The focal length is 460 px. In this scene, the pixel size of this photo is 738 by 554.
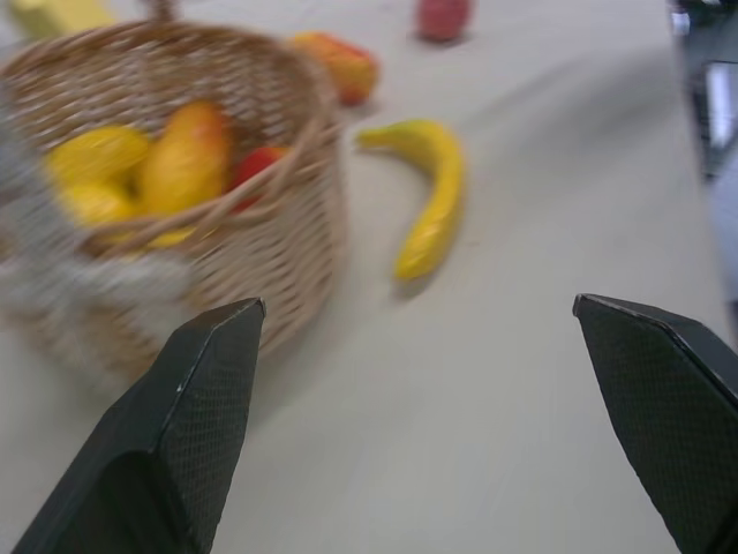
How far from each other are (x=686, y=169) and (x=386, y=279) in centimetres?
25.8

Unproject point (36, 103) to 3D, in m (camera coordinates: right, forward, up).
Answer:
(-0.184, 0.247, 0.097)

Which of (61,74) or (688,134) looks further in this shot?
(688,134)

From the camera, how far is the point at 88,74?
10.46 inches

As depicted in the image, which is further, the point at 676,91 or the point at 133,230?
the point at 676,91

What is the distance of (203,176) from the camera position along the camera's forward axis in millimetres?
258

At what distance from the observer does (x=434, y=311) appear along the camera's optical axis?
0.27 metres

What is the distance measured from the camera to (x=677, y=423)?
69mm

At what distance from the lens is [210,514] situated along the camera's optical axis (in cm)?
6.9

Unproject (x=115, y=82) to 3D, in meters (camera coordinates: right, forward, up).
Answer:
(-0.156, 0.278, 0.121)

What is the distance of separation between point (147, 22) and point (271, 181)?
0.597 feet

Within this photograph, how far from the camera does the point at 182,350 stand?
70 millimetres

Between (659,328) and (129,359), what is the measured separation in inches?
7.15

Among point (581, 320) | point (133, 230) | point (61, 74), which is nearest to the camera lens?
point (581, 320)

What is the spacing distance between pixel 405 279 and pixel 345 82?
20.8 cm

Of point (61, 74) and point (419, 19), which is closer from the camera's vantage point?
point (61, 74)

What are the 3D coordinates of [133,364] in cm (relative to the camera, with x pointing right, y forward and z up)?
(-9.6, 18.4, -3.5)

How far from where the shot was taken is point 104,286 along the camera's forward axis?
0.467 feet

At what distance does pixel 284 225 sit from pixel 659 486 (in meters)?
0.15

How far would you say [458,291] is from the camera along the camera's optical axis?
275 mm

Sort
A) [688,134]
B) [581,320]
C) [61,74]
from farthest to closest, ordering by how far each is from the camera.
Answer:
[688,134], [61,74], [581,320]

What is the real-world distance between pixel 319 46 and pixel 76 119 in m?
0.21

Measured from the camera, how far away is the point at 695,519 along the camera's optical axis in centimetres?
6.6
